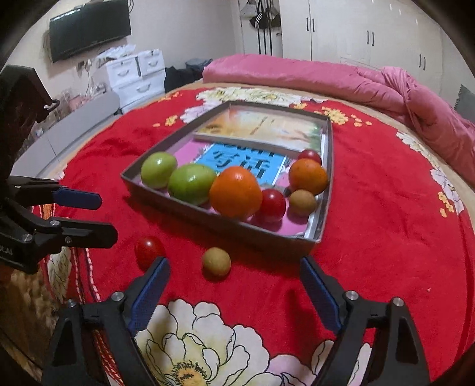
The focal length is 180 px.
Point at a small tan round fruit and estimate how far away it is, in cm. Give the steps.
Pixel: (216, 262)
Edges: (202, 263), (231, 263)
Size in pixels = 231 - 202 = 29 px
Real size ~ 2.3 cm
Depth = focal length * real size / size in pixels = 180 * 2.3 / 29 = 14.3 cm
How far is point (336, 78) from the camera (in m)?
0.486
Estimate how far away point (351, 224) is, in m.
0.157
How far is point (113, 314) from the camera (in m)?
0.054
